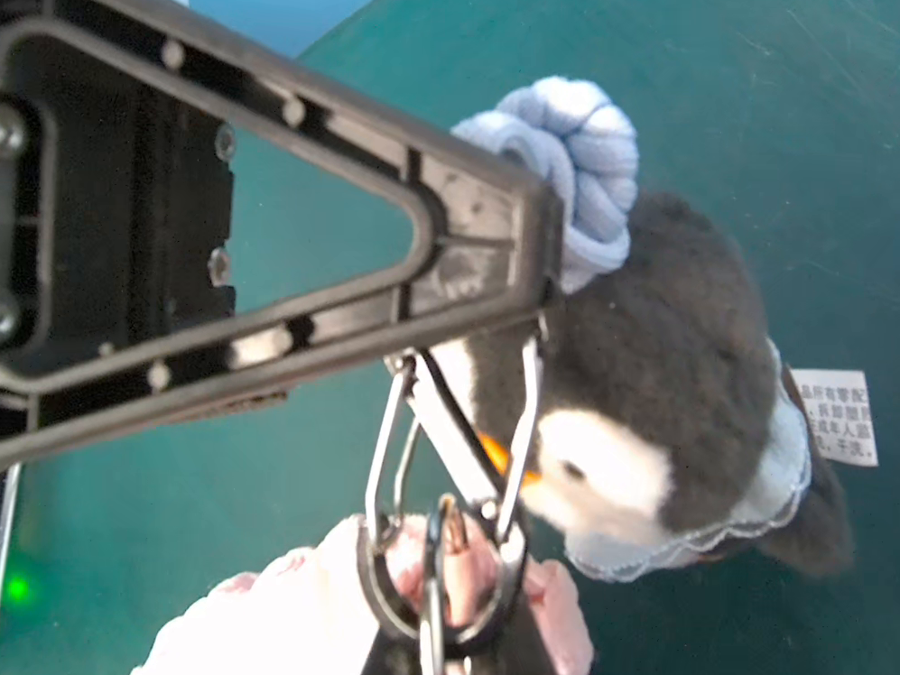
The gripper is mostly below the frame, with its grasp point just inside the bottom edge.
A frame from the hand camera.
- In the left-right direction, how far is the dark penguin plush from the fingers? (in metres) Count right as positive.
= +0.047
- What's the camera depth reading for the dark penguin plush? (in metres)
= 0.125
